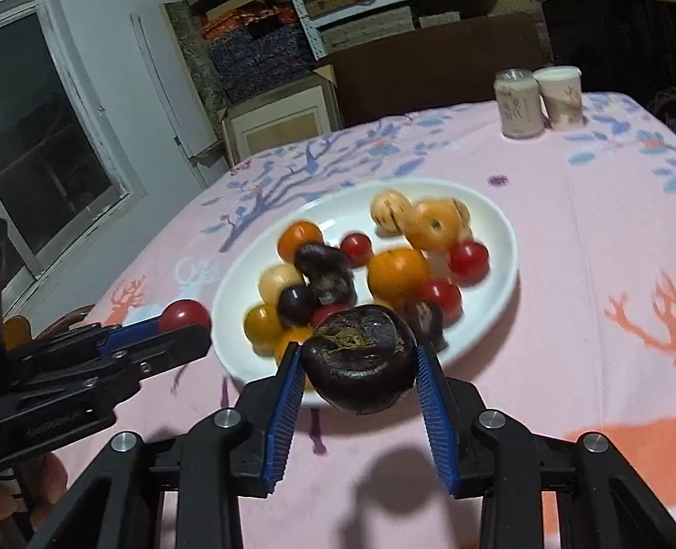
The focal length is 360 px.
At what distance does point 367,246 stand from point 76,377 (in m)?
0.249

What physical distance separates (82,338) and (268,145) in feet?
5.057

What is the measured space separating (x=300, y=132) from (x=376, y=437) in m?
1.465

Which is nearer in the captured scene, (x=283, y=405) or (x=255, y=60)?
(x=283, y=405)

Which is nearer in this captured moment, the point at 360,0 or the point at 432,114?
the point at 432,114

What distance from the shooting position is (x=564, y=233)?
0.262 metres

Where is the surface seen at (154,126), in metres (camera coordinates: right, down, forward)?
(-0.857, -0.665, 1.377)

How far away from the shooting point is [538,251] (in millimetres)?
261

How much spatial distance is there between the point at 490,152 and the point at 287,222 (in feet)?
0.935

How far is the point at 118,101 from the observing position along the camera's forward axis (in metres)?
1.204

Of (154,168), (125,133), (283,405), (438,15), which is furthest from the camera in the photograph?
(154,168)

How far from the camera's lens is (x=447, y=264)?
271 mm

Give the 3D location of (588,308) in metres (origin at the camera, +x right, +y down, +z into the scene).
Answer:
(0.169, 0.025, 0.198)

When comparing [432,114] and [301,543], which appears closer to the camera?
[301,543]

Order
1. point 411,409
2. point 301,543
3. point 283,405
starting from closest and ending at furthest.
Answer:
point 283,405 → point 301,543 → point 411,409

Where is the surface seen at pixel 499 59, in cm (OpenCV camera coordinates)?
(57.7, -78.2, 102.0)

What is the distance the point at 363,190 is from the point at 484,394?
0.257 metres

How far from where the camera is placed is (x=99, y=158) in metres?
1.259

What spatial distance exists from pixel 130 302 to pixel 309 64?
138.0cm

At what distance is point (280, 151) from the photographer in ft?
2.475

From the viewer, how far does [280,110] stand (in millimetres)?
1458

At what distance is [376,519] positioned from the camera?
6.17 inches

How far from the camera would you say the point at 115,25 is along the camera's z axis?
107.5cm
